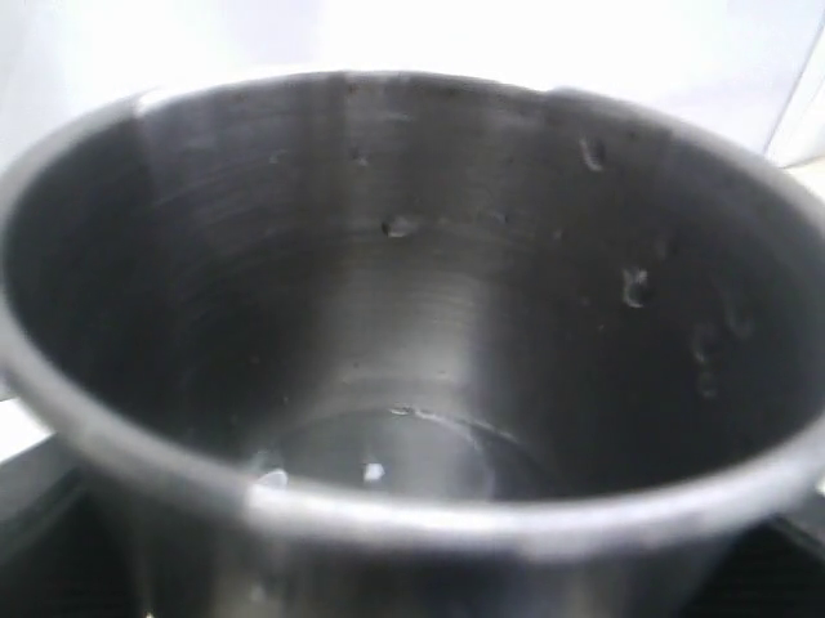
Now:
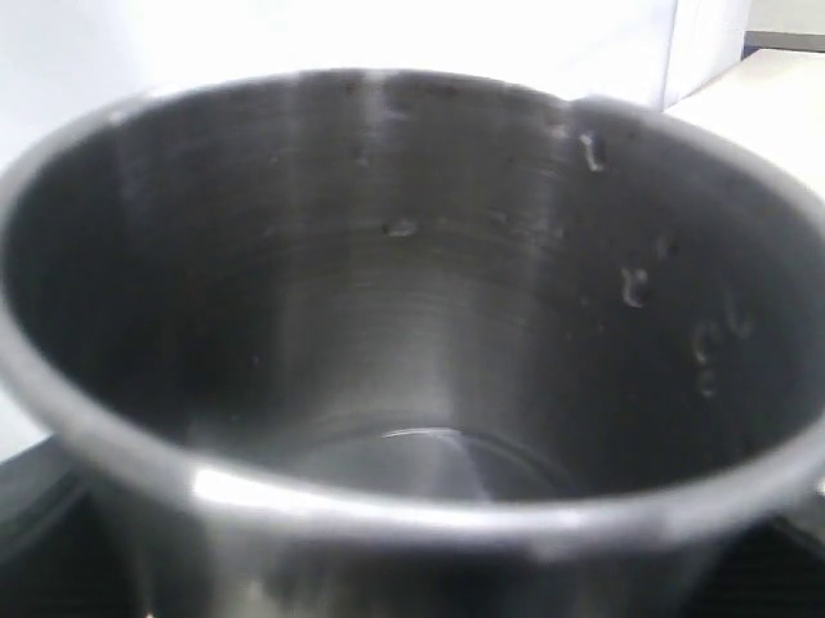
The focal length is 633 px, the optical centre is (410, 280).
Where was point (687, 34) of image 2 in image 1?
[802, 108]
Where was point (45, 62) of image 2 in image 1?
out of view
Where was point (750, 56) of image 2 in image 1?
out of view
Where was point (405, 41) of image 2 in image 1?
[552, 32]
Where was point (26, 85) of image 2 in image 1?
out of view
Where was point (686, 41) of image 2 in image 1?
[798, 115]
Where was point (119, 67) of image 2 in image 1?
out of view
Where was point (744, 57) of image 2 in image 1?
out of view
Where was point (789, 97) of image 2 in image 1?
out of view
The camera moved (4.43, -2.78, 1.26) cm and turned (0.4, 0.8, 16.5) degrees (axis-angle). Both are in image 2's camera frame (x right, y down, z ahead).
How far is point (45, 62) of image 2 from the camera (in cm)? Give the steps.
Match in image 1: out of view, so can't triangulate
Depth ≈ 30.9 cm
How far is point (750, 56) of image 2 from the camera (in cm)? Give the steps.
Match in image 1: out of view, so can't triangulate
Depth ≈ 82.6 cm
